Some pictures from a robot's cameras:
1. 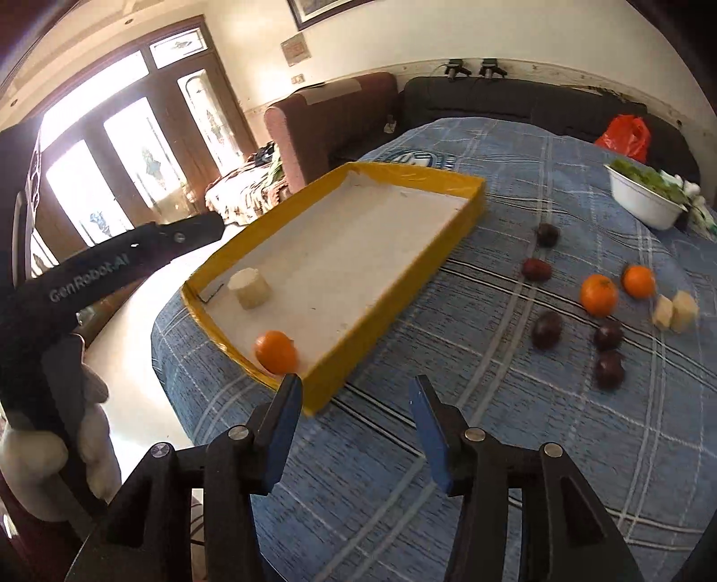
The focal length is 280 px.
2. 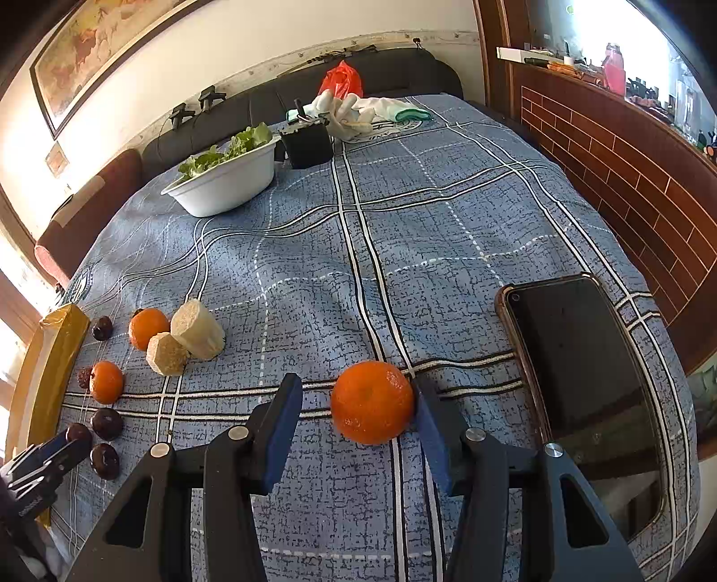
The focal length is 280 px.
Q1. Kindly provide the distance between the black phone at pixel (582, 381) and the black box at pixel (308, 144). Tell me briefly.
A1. Looks like 33.7 centimetres.

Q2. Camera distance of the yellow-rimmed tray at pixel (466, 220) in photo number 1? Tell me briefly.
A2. Depth: 25.4 centimetres.

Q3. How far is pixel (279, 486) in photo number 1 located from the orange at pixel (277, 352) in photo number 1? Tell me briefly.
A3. Best guess: 9.7 centimetres.

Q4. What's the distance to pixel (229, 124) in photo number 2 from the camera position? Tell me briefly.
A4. 108.2 centimetres from the camera.

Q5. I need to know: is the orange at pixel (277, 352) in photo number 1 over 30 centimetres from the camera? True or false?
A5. False

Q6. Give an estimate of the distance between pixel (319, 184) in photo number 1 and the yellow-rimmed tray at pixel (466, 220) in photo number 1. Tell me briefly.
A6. About 23.0 centimetres.

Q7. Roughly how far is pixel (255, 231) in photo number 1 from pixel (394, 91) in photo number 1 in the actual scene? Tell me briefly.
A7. Approximately 180.8 centimetres.

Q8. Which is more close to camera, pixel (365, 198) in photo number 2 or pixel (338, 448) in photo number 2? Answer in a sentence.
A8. I'd say pixel (338, 448) in photo number 2.

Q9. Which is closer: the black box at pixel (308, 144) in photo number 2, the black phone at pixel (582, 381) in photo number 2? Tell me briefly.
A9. The black phone, by the look of it.

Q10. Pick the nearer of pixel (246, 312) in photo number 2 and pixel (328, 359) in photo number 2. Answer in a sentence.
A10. The nearer one is pixel (328, 359) in photo number 2.

